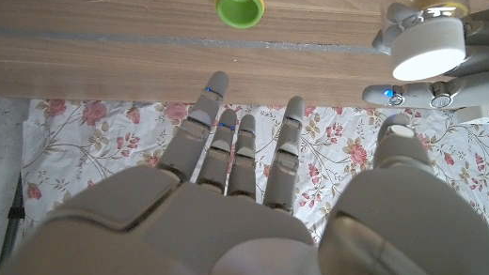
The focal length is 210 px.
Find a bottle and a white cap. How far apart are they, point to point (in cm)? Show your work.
Bottle: pixel (424, 6), depth ≈ 12.4 cm
White cap: pixel (428, 46), depth ≈ 12.3 cm
Difference in the image plane ≈ 2.3 cm
Depth difference = 12.4 − 12.3 = 0.1 cm
Total distance = √(difference in the image plane² + depth difference²) = √(2.3² + 0.1²) = 2.3 cm
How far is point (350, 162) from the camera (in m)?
0.625
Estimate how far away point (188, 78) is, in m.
0.443
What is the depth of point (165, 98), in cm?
53.2
